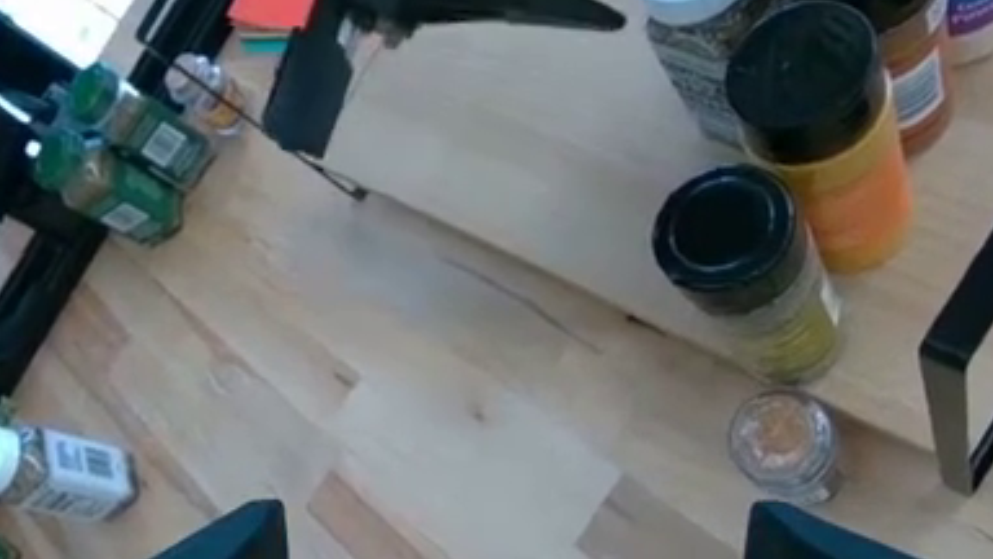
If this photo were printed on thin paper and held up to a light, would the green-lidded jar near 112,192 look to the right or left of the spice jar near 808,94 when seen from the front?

left

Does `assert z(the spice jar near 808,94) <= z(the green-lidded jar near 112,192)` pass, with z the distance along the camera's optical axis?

yes

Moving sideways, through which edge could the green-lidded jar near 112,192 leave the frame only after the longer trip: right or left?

right

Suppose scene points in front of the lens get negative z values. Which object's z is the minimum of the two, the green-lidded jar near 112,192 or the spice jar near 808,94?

the green-lidded jar

